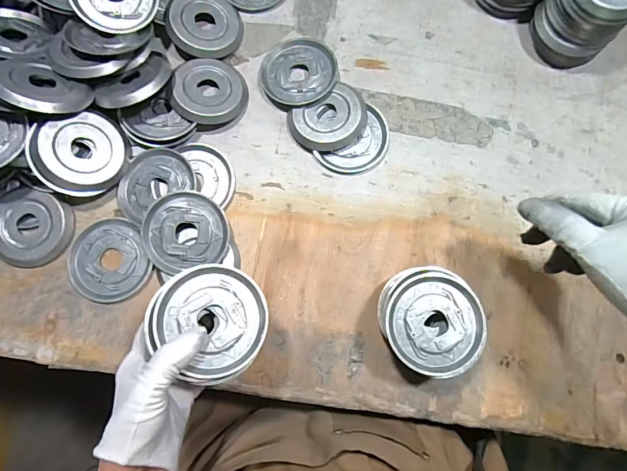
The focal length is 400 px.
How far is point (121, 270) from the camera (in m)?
0.404
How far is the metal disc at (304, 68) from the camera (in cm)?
44.8
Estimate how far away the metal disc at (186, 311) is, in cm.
31.4
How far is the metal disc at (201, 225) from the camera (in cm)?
40.3
